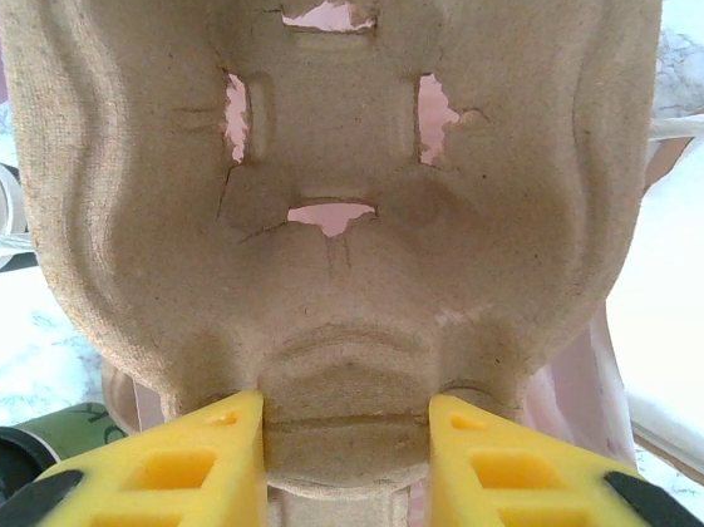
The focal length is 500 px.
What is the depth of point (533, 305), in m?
0.090
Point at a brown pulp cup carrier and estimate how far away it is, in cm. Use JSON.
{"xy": [330, 113], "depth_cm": 10.6}
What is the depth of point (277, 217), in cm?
10.9
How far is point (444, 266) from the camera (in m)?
0.101
